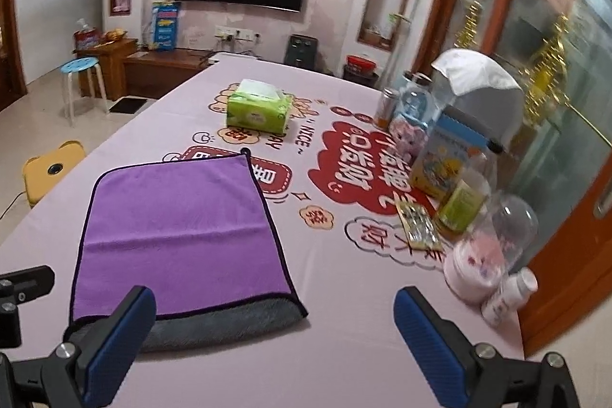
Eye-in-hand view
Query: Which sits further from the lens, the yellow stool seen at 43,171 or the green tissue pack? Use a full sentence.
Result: Ranking the green tissue pack and the yellow stool seen at 43,171 by depth, the farther comes out as the yellow stool.
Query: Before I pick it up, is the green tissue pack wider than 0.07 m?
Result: yes
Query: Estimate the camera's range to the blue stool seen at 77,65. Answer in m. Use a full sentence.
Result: Seen from the camera, the blue stool seen at 77,65 lies at a depth of 1.667 m.
